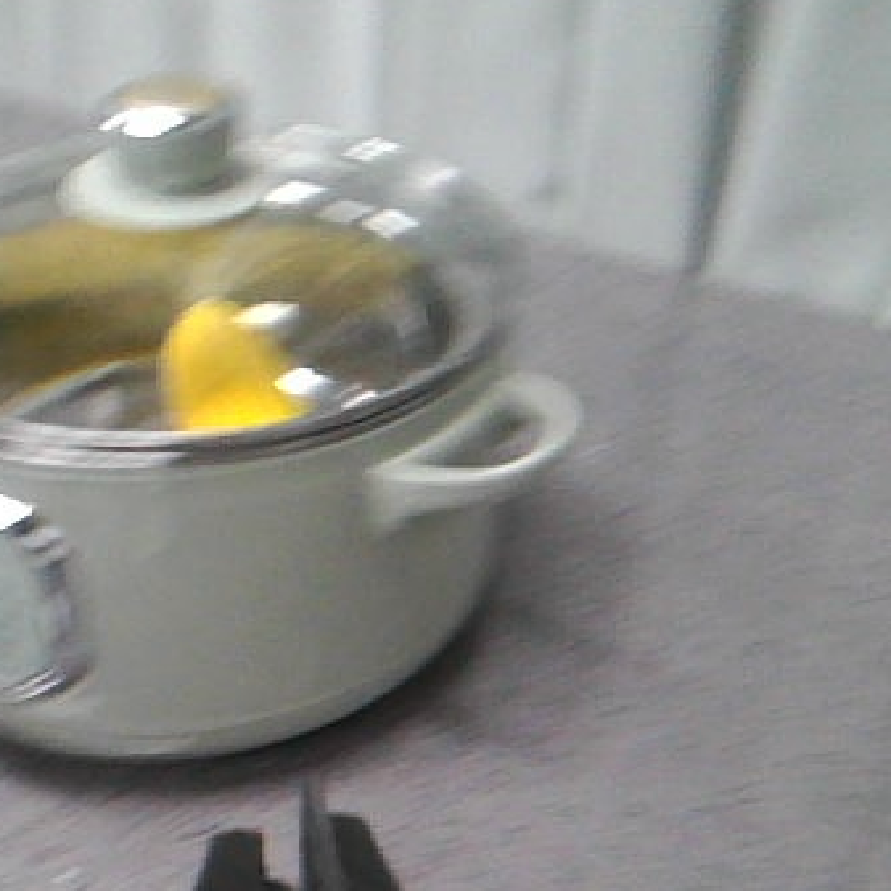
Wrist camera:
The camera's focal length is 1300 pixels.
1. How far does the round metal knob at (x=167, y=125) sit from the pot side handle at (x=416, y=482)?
14.0 centimetres
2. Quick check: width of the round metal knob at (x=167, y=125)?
3.9 centimetres
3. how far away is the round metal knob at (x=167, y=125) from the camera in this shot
41.2 centimetres
